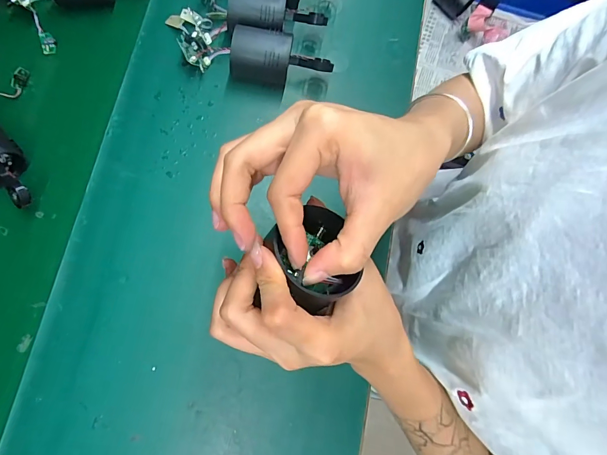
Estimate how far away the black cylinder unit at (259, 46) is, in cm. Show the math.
Opposite edges: (165, 24), (333, 67)
Real size ≈ 20.2 cm
Apparent size = sqrt((333 - 165)^2 + (67 - 24)^2) = 173 px
Focal length ≈ 360 px
Depth = focal length * real size / apparent size = 360 * 20.2 / 173 = 42.0 cm
